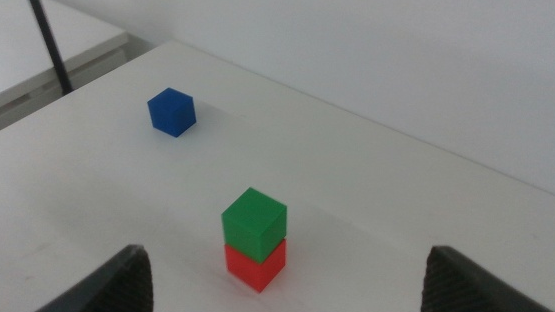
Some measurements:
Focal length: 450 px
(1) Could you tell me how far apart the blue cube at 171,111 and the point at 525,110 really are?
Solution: 48.5 cm.
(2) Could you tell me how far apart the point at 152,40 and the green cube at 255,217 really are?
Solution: 66.6 cm.
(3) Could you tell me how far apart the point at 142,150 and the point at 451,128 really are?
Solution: 46.4 cm.
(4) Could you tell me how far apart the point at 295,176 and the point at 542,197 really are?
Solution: 34.2 cm.
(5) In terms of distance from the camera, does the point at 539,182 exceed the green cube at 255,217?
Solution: Yep.
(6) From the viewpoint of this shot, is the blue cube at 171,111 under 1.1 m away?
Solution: Yep.
